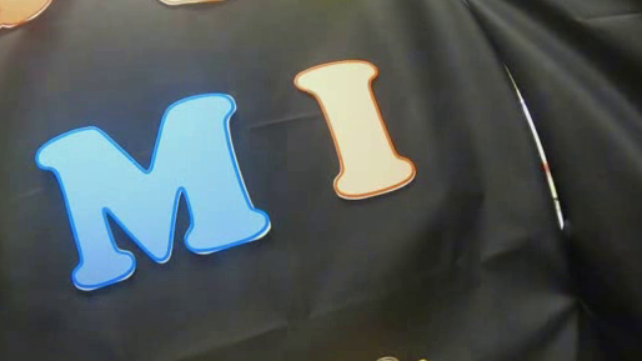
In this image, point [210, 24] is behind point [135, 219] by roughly 13.3 centimetres.
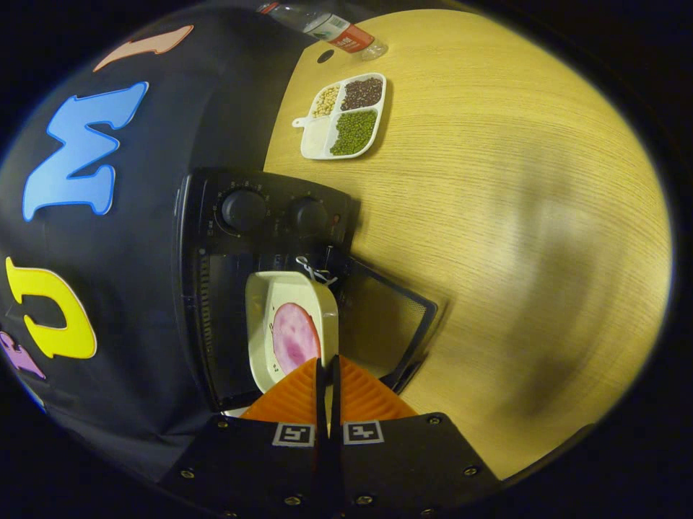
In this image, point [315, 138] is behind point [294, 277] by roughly 12.2 centimetres.
